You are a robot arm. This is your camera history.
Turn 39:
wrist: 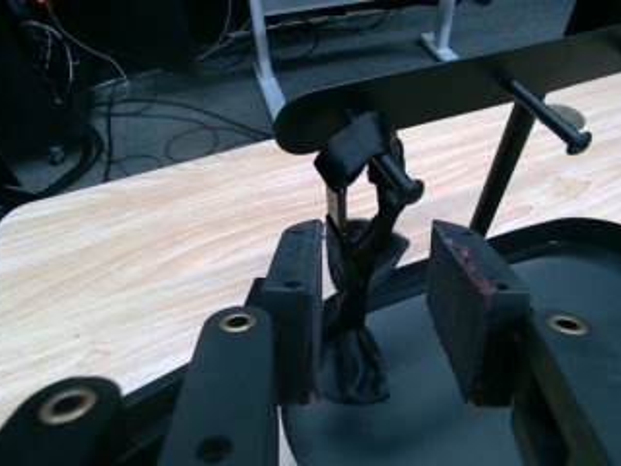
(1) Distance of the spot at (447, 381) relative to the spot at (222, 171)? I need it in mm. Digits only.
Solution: 270
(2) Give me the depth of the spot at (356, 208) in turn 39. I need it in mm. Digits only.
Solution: 367
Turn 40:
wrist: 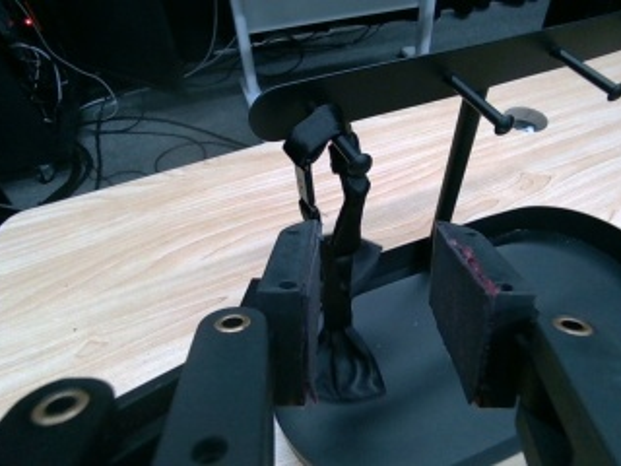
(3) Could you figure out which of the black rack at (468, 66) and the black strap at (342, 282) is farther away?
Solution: black strap
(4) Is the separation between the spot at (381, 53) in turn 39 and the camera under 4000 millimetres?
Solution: Yes.
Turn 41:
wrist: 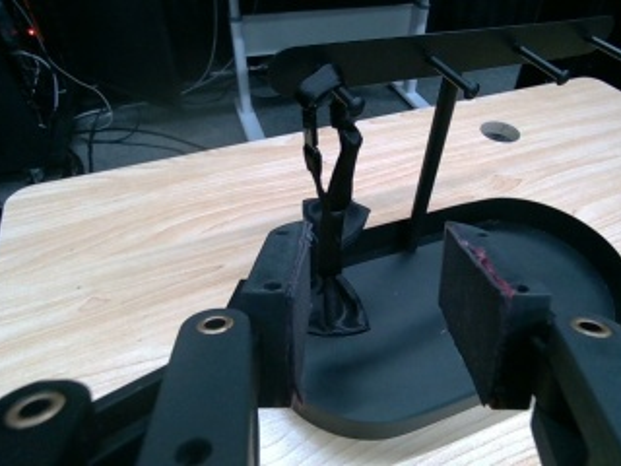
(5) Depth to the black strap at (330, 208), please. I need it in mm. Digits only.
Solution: 258
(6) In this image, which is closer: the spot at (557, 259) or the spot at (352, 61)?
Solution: spot at (352, 61)
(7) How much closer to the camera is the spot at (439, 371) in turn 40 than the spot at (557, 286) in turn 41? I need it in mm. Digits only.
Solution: 61
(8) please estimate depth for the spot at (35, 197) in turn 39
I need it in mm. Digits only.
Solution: 1195
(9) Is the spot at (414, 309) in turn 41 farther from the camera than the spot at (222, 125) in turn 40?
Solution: No.
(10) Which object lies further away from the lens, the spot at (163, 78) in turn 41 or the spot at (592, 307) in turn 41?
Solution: spot at (163, 78) in turn 41
